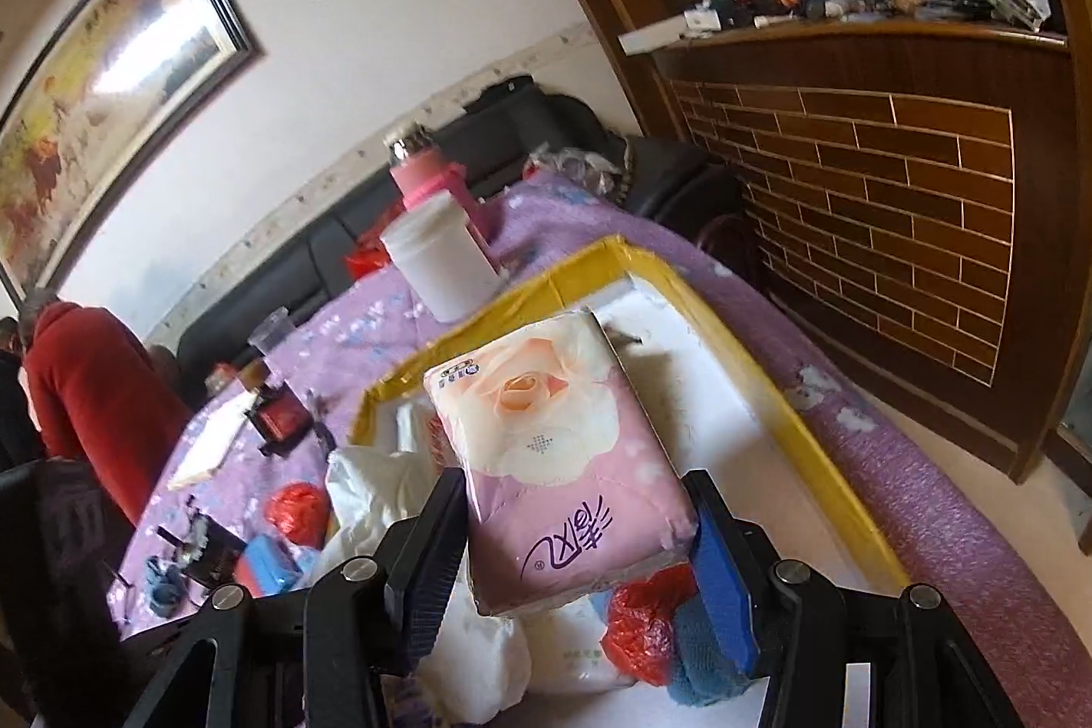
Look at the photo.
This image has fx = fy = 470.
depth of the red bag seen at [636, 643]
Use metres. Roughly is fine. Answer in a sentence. Looking through the camera, the red bag seen at [636, 643] is about 0.13 metres away.
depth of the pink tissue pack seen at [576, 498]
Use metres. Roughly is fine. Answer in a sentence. Looking through the camera, the pink tissue pack seen at [576, 498] is about 0.10 metres away.
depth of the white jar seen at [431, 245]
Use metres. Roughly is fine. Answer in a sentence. Looking through the camera, the white jar seen at [431, 245] is about 0.41 metres away.
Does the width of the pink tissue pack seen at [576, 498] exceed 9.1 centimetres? no
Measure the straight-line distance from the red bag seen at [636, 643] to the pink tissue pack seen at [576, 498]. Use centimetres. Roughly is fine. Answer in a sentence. The estimated distance from the pink tissue pack seen at [576, 498] to the red bag seen at [636, 643] is 6 centimetres.
